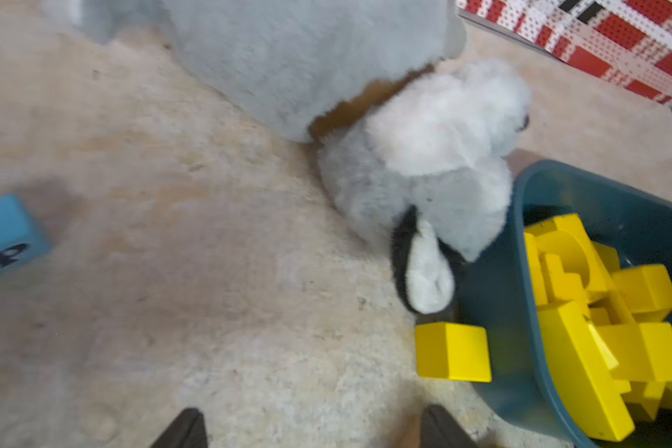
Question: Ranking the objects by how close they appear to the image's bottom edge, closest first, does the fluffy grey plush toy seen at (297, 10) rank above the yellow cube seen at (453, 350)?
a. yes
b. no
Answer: b.

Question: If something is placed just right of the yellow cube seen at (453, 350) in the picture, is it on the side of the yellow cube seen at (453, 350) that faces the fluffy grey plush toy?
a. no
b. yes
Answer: a.

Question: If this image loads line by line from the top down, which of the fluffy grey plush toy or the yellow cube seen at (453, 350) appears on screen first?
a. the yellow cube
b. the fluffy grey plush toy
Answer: b.

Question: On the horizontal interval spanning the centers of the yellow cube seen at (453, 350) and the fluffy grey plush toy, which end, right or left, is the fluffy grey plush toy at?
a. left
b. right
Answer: a.

